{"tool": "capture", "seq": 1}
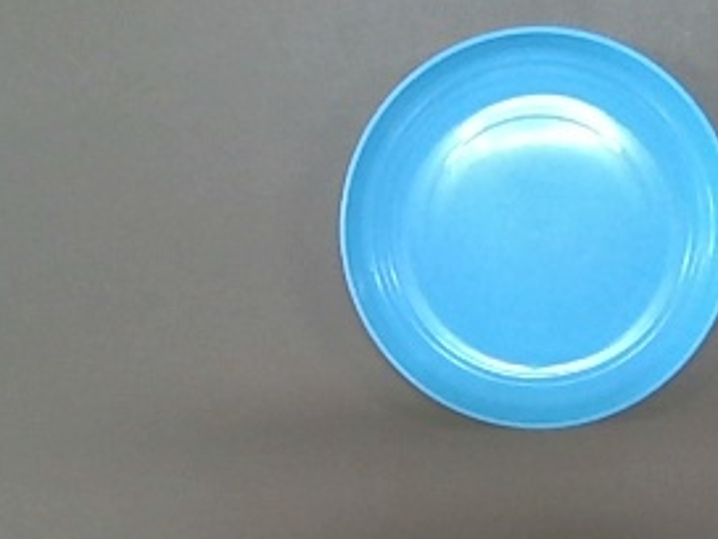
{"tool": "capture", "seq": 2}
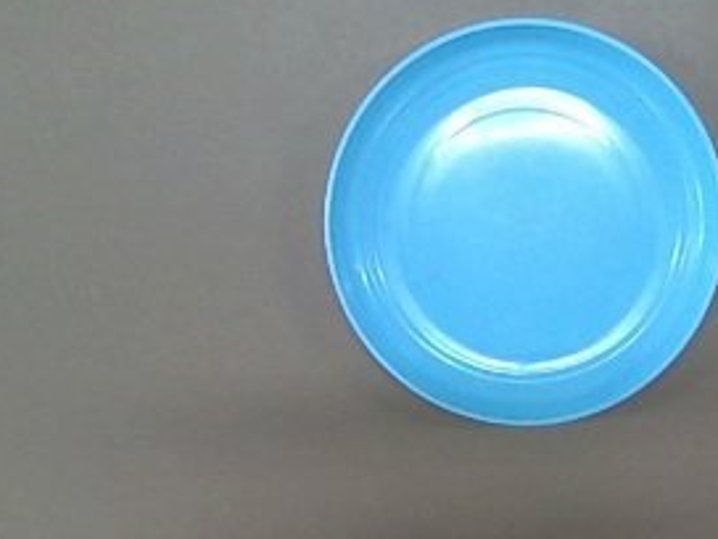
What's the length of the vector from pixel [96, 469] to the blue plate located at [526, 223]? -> Best guess: 26.9cm.
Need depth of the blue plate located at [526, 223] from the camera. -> It's 52.1cm away.
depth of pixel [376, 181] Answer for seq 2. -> Approximately 52.6cm.
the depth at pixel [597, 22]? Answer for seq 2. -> Somewhere near 51.1cm.
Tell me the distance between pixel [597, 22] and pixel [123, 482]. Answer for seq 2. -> I get 34.8cm.
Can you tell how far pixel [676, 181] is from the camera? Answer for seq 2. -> Its depth is about 50.1cm.
